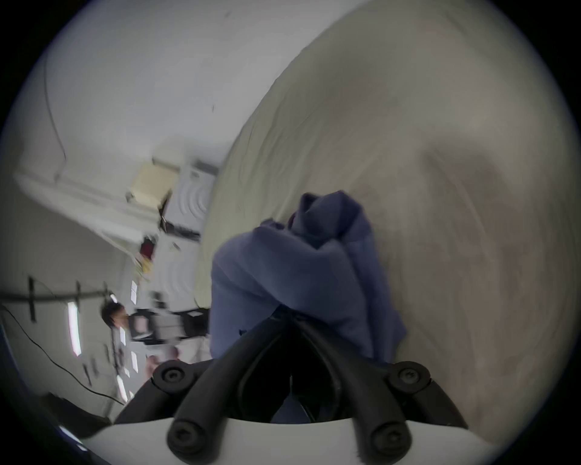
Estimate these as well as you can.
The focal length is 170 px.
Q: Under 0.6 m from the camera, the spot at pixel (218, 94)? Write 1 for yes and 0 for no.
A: 0
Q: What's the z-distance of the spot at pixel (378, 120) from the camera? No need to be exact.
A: 0.10 m
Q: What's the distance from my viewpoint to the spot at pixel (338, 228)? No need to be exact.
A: 0.11 m
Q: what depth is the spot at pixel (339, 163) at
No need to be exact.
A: 0.13 m
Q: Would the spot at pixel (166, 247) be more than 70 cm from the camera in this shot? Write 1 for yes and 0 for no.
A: 1
